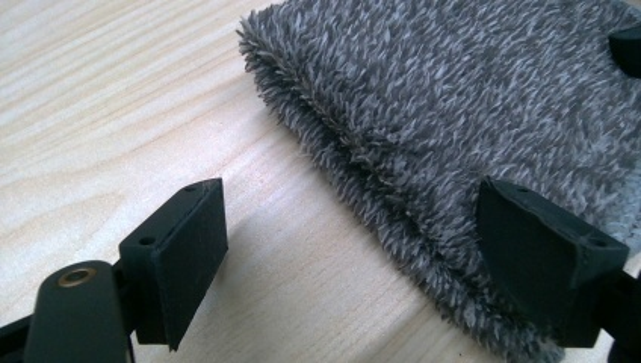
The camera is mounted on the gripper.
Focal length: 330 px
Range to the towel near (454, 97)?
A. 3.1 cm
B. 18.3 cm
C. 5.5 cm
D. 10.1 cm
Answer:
D.
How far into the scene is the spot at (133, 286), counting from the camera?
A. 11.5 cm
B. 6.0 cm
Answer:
B.
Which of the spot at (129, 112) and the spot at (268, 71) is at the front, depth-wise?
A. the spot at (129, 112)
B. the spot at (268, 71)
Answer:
B.
